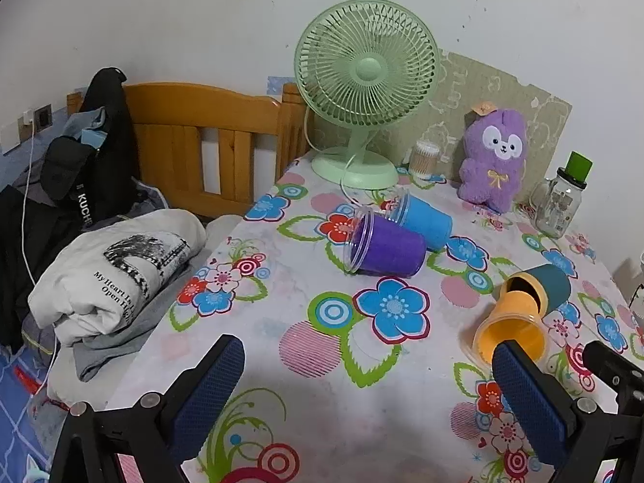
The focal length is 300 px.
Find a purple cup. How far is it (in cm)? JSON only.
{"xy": [378, 247], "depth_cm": 31.5}
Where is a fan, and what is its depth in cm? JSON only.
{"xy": [367, 58], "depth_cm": 35.1}
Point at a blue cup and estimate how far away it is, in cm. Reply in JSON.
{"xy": [413, 214], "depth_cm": 36.7}
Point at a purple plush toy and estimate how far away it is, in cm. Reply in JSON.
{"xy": [494, 141], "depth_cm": 52.8}
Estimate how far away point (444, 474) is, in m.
0.179
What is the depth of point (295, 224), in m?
0.401
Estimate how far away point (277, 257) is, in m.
0.342
